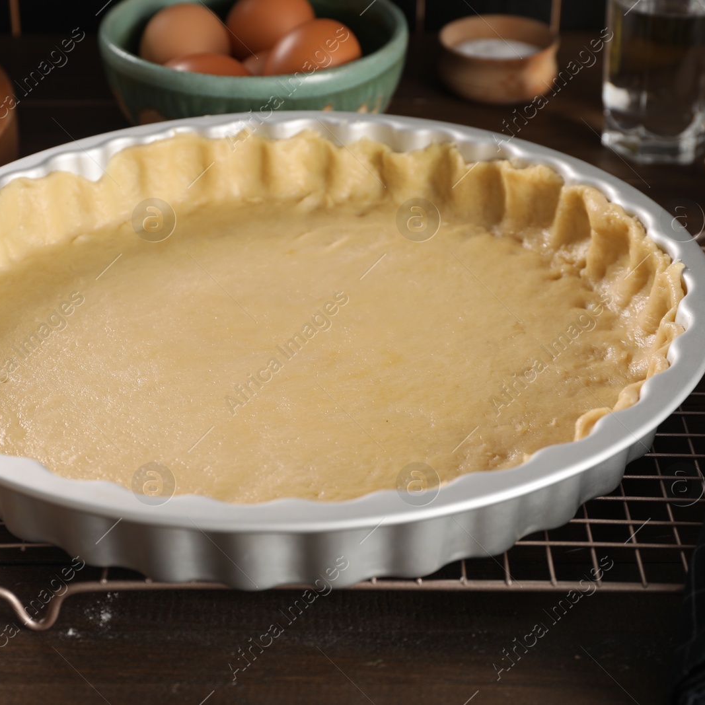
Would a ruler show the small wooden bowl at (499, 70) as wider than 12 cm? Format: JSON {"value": false}
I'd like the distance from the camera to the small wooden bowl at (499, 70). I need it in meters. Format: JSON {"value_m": 0.826}
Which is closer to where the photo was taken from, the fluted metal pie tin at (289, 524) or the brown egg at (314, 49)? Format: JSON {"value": "fluted metal pie tin"}
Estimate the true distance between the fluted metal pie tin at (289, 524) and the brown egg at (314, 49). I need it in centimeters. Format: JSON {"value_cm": 30.9}
